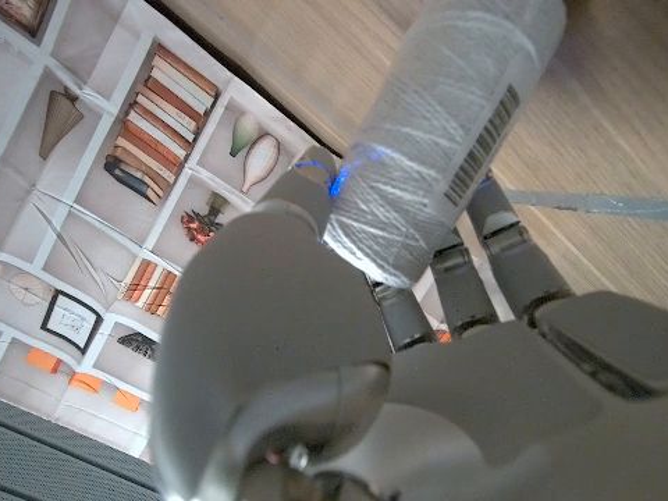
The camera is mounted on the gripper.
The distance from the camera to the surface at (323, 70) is 0.32 m.
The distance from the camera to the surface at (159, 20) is 0.59 m.
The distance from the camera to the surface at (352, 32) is 0.22 m.
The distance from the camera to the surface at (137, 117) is 0.62 m.
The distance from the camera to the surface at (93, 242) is 0.66 m.
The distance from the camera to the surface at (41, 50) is 0.60 m.
